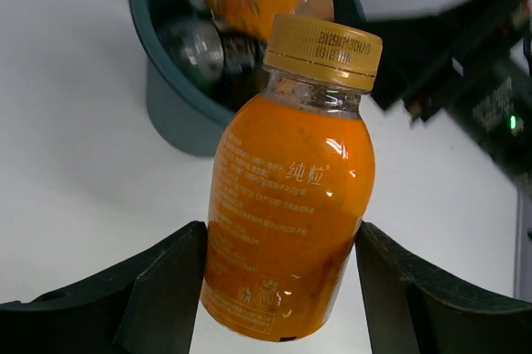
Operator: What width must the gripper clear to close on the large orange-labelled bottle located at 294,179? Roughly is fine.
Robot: Close to 0.05 metres.
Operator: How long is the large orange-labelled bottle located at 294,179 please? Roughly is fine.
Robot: Looks like 0.11 metres.
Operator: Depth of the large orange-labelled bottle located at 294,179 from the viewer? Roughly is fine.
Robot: Looks like 0.11 metres.
